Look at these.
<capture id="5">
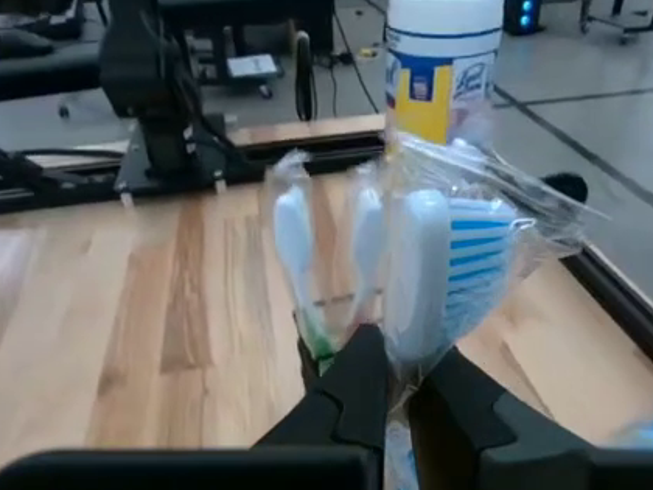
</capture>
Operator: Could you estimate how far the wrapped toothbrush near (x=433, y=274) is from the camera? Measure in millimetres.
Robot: approx. 79 millimetres
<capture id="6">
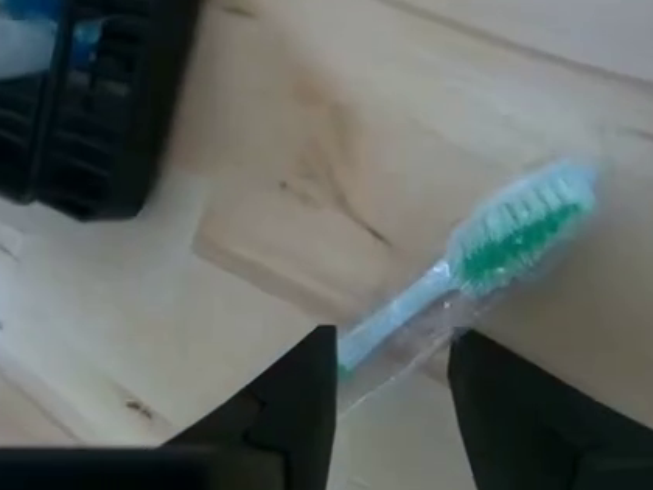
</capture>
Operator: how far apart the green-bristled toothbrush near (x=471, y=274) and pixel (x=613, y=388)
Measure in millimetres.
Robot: approx. 35 millimetres
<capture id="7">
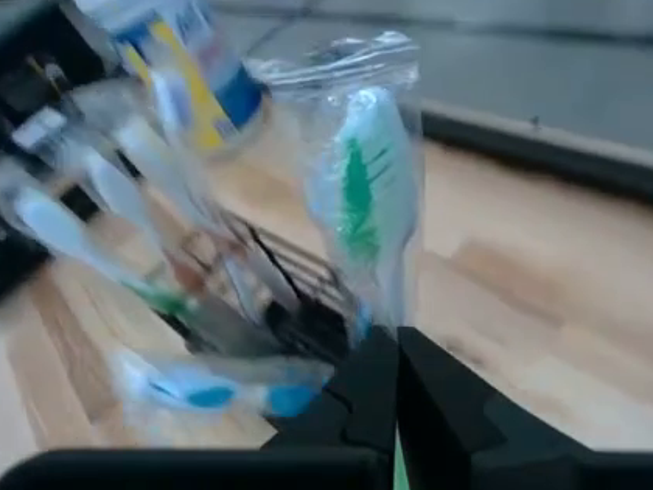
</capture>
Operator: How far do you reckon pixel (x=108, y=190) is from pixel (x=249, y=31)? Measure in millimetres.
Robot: approx. 3457 millimetres
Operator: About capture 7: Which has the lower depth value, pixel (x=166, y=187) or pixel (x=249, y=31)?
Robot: pixel (x=166, y=187)
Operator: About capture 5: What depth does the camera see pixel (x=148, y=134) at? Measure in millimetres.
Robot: approx. 576 millimetres
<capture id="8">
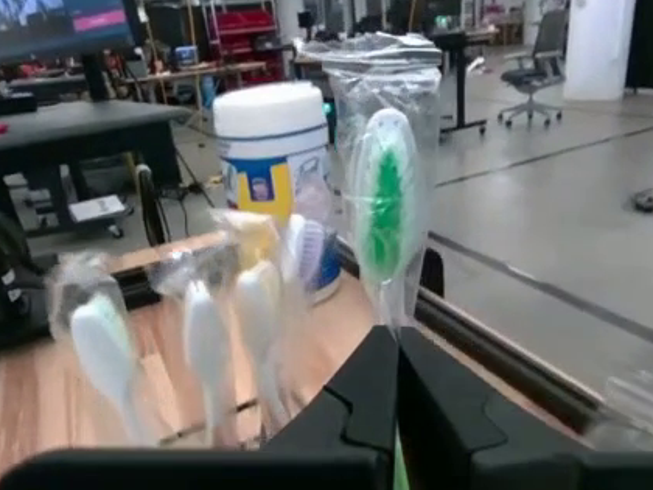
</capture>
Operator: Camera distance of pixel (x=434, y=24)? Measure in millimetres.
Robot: approx. 4674 millimetres
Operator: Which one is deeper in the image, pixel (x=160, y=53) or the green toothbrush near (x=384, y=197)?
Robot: pixel (x=160, y=53)
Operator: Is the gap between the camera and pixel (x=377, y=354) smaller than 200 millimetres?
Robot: yes
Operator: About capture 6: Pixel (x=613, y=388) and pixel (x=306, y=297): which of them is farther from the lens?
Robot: pixel (x=306, y=297)
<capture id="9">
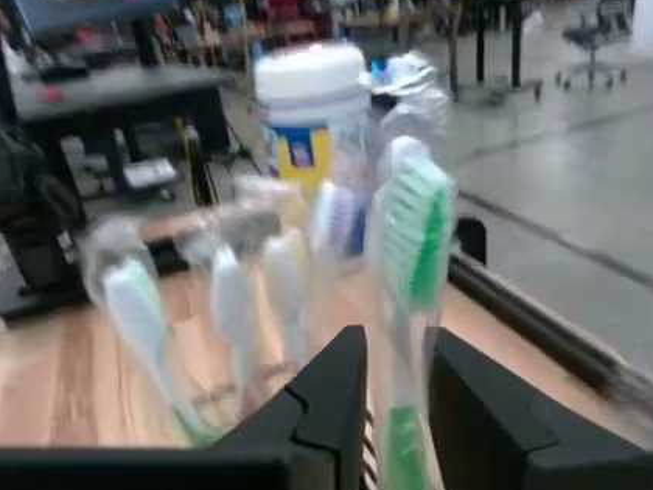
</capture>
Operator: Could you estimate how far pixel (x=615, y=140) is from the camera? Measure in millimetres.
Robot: approx. 3434 millimetres
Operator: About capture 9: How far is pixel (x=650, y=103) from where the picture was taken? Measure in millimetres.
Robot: approx. 4114 millimetres
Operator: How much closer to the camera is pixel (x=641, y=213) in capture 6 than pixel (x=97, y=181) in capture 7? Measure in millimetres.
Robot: 124 millimetres
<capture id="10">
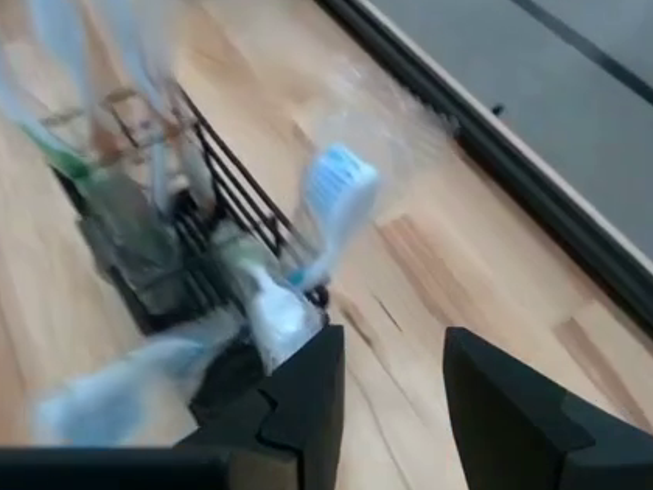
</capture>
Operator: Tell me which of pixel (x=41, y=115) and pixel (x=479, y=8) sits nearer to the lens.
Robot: pixel (x=41, y=115)
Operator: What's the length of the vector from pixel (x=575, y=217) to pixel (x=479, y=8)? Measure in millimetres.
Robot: approx. 1980 millimetres
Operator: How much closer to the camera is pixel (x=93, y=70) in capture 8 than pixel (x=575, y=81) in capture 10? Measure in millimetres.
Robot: 439 millimetres
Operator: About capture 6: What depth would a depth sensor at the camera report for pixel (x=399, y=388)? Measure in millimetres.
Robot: approx. 117 millimetres
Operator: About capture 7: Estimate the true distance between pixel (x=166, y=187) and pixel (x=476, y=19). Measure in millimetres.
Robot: approx. 2434 millimetres
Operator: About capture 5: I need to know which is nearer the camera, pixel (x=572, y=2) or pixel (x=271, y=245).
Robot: pixel (x=271, y=245)
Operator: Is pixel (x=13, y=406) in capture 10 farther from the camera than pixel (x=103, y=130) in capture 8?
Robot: no
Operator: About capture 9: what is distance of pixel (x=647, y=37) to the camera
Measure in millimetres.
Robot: approx. 5081 millimetres
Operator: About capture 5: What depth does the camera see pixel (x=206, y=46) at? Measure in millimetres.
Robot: approx. 3463 millimetres
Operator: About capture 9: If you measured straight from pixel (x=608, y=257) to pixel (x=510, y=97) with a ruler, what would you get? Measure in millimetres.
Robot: approx. 3122 millimetres
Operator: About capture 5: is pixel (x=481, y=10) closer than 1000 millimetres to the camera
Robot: yes
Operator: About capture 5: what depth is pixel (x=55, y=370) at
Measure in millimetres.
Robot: approx. 387 millimetres
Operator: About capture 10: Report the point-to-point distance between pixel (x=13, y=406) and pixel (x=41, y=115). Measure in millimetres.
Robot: approx. 166 millimetres
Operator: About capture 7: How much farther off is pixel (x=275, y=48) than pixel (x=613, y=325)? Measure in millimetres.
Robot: approx. 2732 millimetres
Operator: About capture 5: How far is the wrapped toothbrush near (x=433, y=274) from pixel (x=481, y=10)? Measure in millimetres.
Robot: approx. 440 millimetres
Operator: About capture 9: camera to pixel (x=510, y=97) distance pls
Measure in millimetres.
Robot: approx. 4824 millimetres
